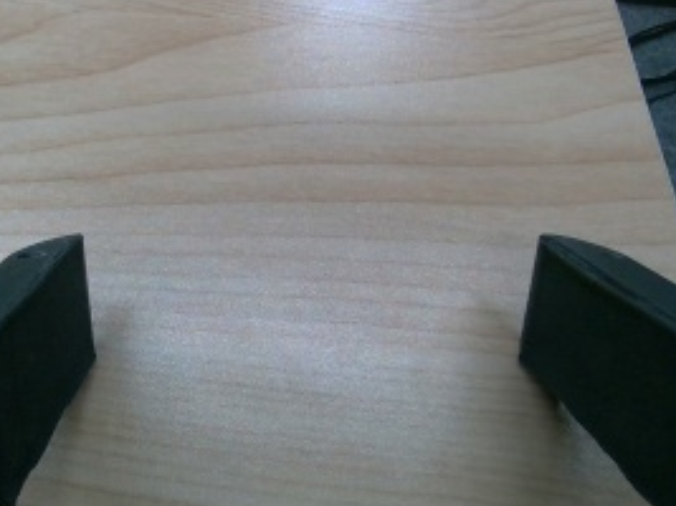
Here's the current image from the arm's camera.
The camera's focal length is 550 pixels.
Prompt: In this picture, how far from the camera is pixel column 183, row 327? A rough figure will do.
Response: 10 cm

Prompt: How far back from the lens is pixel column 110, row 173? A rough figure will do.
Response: 11 cm

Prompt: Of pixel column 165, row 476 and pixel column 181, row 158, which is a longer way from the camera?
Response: pixel column 181, row 158

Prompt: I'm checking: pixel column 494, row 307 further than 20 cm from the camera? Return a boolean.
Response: false

